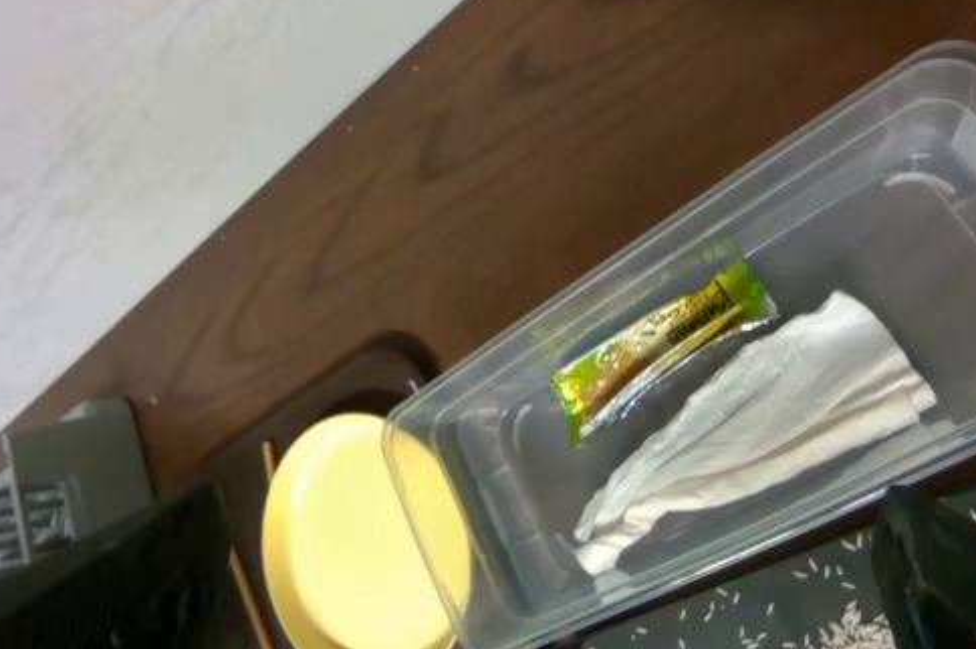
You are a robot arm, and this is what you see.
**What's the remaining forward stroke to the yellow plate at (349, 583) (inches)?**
10.7 inches

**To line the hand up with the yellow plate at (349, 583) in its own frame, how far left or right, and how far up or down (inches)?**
5.6 inches to the left and 12.3 inches down

